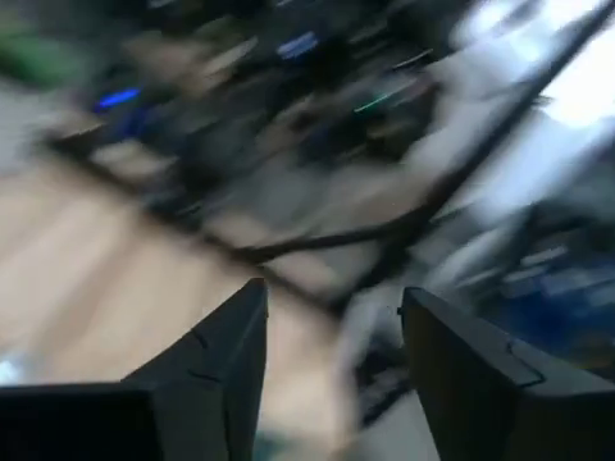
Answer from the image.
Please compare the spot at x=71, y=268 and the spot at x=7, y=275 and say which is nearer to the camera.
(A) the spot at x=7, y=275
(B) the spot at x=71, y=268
A
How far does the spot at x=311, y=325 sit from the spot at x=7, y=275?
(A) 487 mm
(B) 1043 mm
A
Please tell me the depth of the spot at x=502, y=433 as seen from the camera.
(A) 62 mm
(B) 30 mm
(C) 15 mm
A
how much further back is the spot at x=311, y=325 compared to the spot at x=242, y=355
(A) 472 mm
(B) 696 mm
B
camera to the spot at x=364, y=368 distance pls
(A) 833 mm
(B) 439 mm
A
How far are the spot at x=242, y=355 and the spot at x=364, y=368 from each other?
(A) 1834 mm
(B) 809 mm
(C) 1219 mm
B
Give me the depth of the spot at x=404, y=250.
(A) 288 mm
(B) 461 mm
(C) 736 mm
C
